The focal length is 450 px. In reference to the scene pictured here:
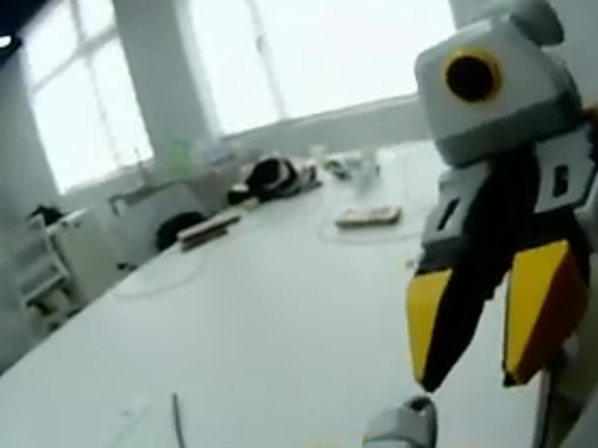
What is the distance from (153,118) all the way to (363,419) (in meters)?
2.871

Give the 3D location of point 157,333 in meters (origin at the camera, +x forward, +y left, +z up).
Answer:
(0.907, 0.305, -0.223)

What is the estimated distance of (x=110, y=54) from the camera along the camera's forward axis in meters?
3.009

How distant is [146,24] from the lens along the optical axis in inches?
107.78

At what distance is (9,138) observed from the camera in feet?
12.741

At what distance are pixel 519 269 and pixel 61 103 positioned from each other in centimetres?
407.5

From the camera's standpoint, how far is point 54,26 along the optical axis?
3.174 meters

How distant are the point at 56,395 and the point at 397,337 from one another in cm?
67.8

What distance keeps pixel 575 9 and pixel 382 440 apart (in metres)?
2.258

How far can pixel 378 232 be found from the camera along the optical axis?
1.056 meters

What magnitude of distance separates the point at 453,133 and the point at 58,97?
4022 millimetres

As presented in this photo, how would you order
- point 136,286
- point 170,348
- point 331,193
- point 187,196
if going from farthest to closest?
point 187,196 > point 331,193 > point 136,286 > point 170,348

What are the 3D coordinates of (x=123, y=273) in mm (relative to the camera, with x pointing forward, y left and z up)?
(3274, 1357, -353)

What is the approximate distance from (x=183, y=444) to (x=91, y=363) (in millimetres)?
425

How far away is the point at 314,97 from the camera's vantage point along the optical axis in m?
2.488

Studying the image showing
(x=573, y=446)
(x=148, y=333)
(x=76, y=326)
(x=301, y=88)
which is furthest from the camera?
(x=301, y=88)

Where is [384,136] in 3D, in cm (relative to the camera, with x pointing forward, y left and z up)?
(235.1, -44.6, 47.1)

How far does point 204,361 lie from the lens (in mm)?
750

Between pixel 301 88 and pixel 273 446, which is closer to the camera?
pixel 273 446

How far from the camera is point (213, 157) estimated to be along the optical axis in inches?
109.82

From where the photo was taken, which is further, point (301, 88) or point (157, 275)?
point (301, 88)

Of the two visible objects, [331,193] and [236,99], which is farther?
[236,99]

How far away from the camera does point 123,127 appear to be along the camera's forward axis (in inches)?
125.94
